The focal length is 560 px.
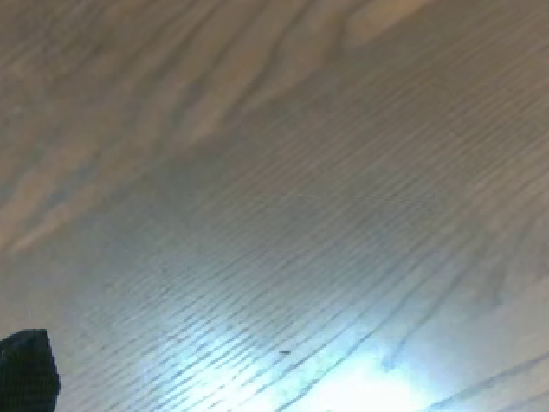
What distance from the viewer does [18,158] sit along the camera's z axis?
321mm

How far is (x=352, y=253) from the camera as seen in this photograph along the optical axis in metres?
0.334

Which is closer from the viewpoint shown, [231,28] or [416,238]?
[231,28]

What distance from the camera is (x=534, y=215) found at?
330mm

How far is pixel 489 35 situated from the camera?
1.010 ft

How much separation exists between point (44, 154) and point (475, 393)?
296 mm

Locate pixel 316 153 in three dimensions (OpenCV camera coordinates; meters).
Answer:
(0.024, -0.031, 0.321)

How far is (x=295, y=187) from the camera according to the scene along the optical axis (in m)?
0.325

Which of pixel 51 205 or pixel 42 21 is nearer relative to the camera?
pixel 42 21

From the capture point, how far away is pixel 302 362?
348mm

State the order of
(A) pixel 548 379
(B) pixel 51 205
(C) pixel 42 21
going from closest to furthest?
(C) pixel 42 21 < (B) pixel 51 205 < (A) pixel 548 379

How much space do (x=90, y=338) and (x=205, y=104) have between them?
0.153 meters

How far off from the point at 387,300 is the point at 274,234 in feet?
0.261

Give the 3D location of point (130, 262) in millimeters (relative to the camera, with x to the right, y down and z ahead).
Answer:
(-82, 32, 334)

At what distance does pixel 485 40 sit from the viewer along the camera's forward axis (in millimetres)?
308

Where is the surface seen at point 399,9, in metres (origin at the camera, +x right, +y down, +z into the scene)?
(0.070, -0.110, 0.305)

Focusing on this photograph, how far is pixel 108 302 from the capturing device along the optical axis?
339 mm

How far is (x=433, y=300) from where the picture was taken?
34.1 centimetres

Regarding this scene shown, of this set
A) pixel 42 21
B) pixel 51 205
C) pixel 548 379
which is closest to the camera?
pixel 42 21

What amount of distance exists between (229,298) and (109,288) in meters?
0.069

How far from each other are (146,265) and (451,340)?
0.190m

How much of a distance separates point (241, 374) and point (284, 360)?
2.7cm
